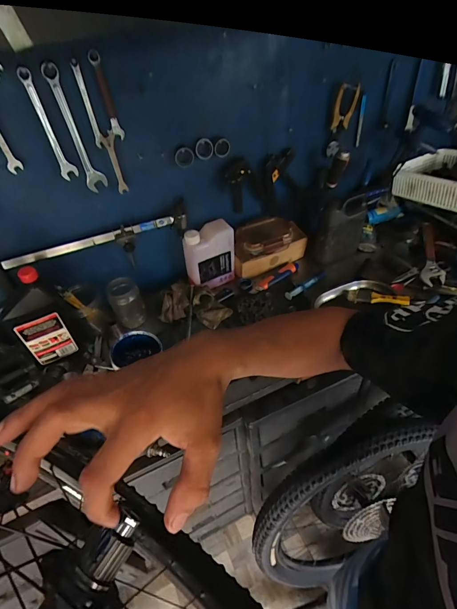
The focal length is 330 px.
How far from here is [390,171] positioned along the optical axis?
0.989m

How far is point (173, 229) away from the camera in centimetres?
78.1

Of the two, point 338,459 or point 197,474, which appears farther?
point 338,459

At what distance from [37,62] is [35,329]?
472mm

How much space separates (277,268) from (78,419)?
0.800 meters

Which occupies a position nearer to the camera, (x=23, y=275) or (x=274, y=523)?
(x=23, y=275)

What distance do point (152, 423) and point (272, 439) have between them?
67.4 centimetres

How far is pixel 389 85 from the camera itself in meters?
0.848

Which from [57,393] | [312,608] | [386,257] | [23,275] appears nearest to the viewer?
[57,393]

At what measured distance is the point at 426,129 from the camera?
91.6cm

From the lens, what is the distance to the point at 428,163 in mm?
1043

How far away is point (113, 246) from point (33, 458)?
1.956ft

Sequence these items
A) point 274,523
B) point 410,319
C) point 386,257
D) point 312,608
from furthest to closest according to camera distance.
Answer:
1. point 312,608
2. point 386,257
3. point 274,523
4. point 410,319

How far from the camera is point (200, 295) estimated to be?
0.823m

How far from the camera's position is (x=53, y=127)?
57.6 cm

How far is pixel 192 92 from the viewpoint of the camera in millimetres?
853

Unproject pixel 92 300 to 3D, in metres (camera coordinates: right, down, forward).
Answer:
(-0.335, -0.009, 0.802)

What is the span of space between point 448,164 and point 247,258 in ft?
2.433

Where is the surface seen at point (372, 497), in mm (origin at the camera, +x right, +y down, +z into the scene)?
(429, 574, 970)

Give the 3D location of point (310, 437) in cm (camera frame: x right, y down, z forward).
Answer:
(25.1, 40.5, 99.3)

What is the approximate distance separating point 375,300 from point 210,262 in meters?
0.428

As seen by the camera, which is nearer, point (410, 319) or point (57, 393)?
point (57, 393)

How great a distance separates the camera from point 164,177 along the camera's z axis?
771mm
